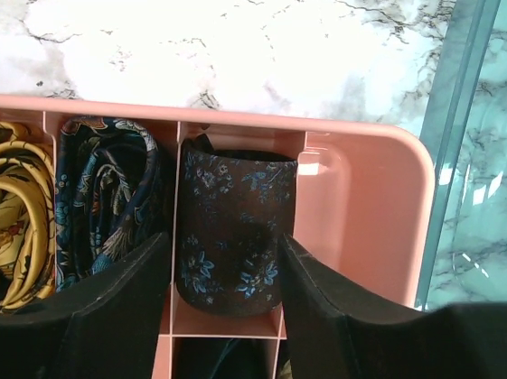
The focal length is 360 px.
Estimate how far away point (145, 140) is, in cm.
16.9
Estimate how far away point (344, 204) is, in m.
0.25
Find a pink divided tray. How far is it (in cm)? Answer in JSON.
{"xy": [365, 174], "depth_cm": 23.1}
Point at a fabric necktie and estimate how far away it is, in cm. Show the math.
Location: (220, 374)
Edge pixels: (176, 374), (265, 374)
Size in the image = 265 - 176 = 89 px
True size ≈ 5.1 cm
Depth = focal length * true size / size in the image = 360 * 5.1 / 89 = 20.6 cm
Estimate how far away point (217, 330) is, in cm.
19.2
